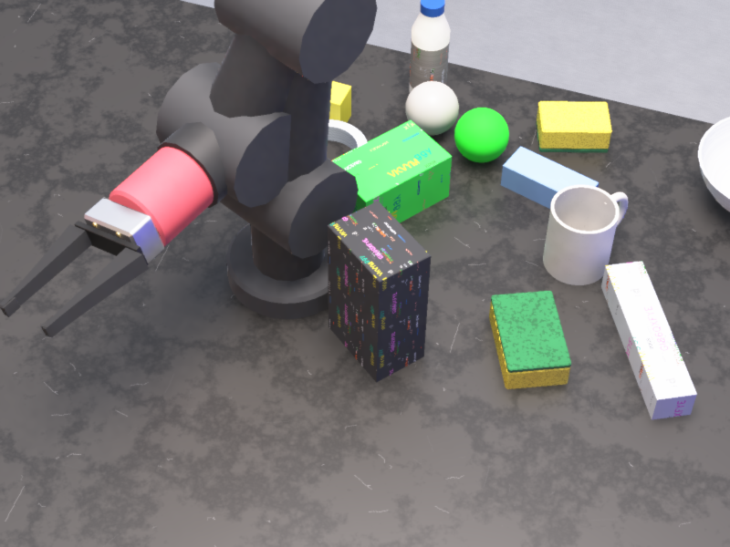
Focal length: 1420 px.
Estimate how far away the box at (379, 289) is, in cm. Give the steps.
True size ≈ 19.5 cm
Endpoints: (379, 201), (379, 380)
Apparent size = 380 - 201 = 179 px
Depth = focal length × true size / apparent size = 1420 × 19.5 / 179 = 154.7 cm
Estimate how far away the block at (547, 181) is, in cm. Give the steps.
True size ≈ 5.2 cm
Endpoints: (537, 203), (556, 163)
Apparent size = √((556 - 537)² + (203 - 163)²) = 44 px
Depth = focal length × true size / apparent size = 1420 × 5.2 / 44 = 167.8 cm
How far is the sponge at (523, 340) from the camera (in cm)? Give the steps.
True size ≈ 7.3 cm
Endpoints: (496, 347), (562, 332)
Apparent size = √((562 - 496)² + (347 - 332)²) = 68 px
Depth = focal length × true size / apparent size = 1420 × 7.3 / 68 = 152.4 cm
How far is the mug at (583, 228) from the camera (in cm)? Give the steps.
True size ≈ 11.3 cm
Endpoints: (572, 284), (593, 187)
Apparent size = √((593 - 572)² + (284 - 187)²) = 99 px
Depth = focal length × true size / apparent size = 1420 × 11.3 / 99 = 162.1 cm
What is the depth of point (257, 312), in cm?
158.3
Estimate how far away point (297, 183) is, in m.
1.46
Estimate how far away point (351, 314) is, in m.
1.50
